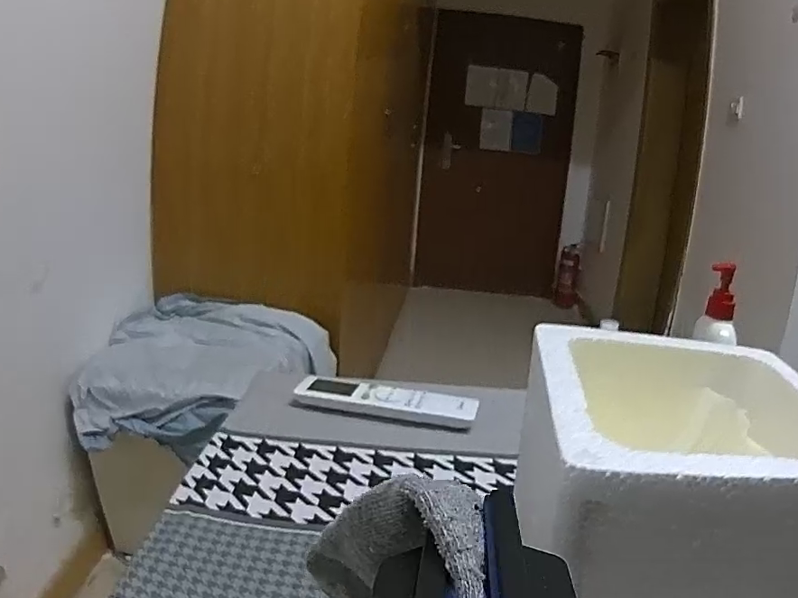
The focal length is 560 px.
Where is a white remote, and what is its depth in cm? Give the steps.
Pixel: (389, 401)
Edge pixels: (295, 387), (476, 415)
Size in pixels = √((476 − 295)² + (415 − 387)²) = 183 px
Real size ≈ 19.3 cm
Depth = focal length × real size / size in pixels = 560 × 19.3 / 183 = 59.1 cm
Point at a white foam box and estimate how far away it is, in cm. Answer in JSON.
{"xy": [682, 521], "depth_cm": 20.0}
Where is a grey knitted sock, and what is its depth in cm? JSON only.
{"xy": [403, 530], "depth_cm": 10.3}
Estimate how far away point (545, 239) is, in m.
3.963
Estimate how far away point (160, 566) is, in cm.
31.8
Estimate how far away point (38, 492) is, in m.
0.936
